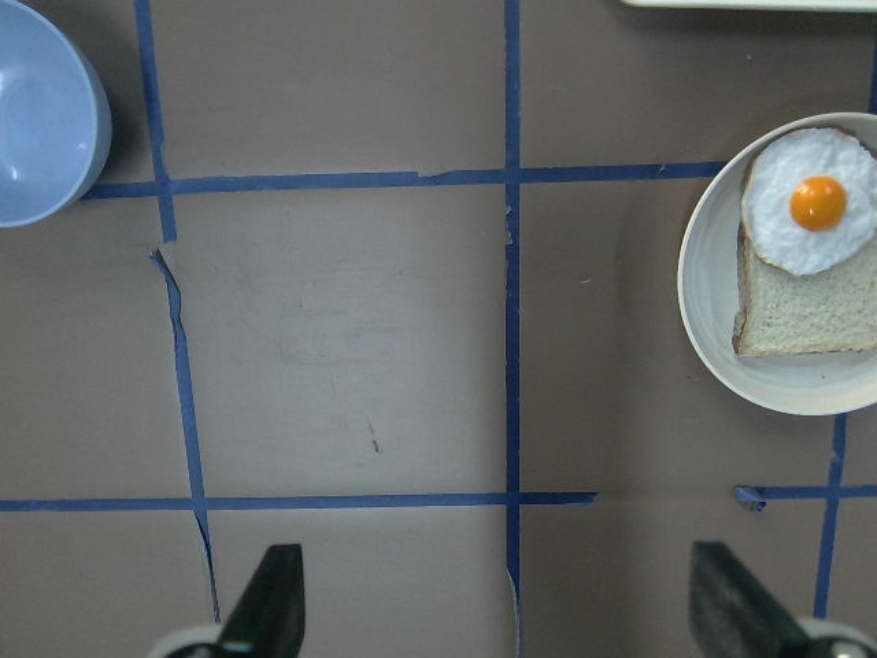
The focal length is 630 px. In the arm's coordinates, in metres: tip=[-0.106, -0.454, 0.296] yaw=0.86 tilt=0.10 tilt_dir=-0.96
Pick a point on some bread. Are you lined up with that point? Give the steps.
Bread: pixel (824, 311)
Spot straight below the gripper: (470, 324)
Gap right in the picture ≈ 0.242 m
Gap up in the picture ≈ 0.010 m
Picture right, in the arm's axes = (cos(yaw), sin(yaw)) = (cos(0.86), sin(0.86)) = (0.652, 0.758)
Picture up, in the arm's axes = (-sin(yaw), cos(yaw)) = (-0.758, 0.652)
Move = gap right * picture right + gap up * picture up = 0.242 * (0.652, 0.758) + 0.010 * (-0.758, 0.652) = (0.150, 0.190) m
New position = tip + move = (-0.106, -0.454) + (0.150, 0.190) = (0.044, -0.264) m
Distance to move = sqrt(0.150^2 + 0.190^2) = 0.242 m
Lined up (within 0.02 m)? 0.242 >= 0.02, so no
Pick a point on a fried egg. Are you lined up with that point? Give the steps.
Fried egg: pixel (809, 206)
Spot straight below the gripper: (470, 324)
Gap right in the picture ≈ 0.216 m
Gap up in the picture ≈ 0.082 m
Picture right, in the arm's axes = (cos(yaw), sin(yaw)) = (cos(0.86), sin(0.86)) = (0.652, 0.758)
Picture up, in the arm's axes = (-sin(yaw), cos(yaw)) = (-0.758, 0.652)
Move = gap right * picture right + gap up * picture up = 0.216 * (0.652, 0.758) + 0.082 * (-0.758, 0.652) = (0.079, 0.217) m
New position = tip + move = (-0.106, -0.454) + (0.079, 0.217) = (-0.027, -0.237) m
Distance to move = sqrt(0.079^2 + 0.217^2) = 0.231 m
Lined up (within 0.02 m)? 0.231 >= 0.02, so no
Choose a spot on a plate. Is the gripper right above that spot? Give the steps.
Plate: pixel (809, 384)
Spot straight below the gripper: (470, 324)
Gap right in the picture ≈ 0.243 m
Gap up in the picture ≈ -0.045 m
Picture right, in the arm's axes = (cos(yaw), sin(yaw)) = (cos(0.86), sin(0.86)) = (0.652, 0.758)
Picture up, in the arm's axes = (-sin(yaw), cos(yaw)) = (-0.758, 0.652)
Move = gap right * picture right + gap up * picture up = 0.243 * (0.652, 0.758) + (-0.045) * (-0.758, 0.652) = (0.193, 0.155) m
New position = tip + move = (-0.106, -0.454) + (0.193, 0.155) = (0.087, -0.299) m
Distance to move = sqrt(0.193^2 + 0.155^2) = 0.248 m
Lined up (within 0.02 m)? 0.248 >= 0.02, so no
